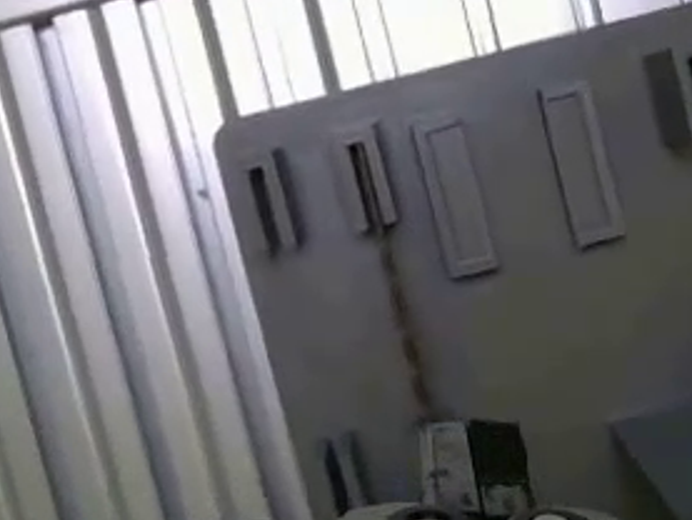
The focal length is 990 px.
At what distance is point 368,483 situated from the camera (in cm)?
37.2

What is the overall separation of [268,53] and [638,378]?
0.182 m

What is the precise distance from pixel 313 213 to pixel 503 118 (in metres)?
0.077

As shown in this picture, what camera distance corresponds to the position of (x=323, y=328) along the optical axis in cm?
36.7

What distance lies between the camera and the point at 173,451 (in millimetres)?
385

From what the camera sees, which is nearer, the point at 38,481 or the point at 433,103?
the point at 433,103

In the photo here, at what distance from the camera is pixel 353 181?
1.117 ft

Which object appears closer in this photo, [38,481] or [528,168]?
[528,168]

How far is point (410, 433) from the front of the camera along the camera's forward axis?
37.0cm

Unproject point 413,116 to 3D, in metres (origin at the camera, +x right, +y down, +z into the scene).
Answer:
(0.025, -0.052, 0.354)

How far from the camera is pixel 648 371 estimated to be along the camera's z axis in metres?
0.364

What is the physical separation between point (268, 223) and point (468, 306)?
79 mm

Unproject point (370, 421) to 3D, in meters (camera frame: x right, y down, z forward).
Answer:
(0.010, 0.059, 0.370)

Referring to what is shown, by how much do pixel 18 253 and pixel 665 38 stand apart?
25.3 cm

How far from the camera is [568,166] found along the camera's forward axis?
0.349m

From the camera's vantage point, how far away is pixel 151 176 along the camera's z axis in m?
0.373

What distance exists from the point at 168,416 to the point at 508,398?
0.128 metres

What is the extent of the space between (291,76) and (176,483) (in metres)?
0.161

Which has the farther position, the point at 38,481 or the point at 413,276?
the point at 38,481

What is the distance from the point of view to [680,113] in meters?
0.322

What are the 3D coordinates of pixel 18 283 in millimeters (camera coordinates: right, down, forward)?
(-123, 9, 381)
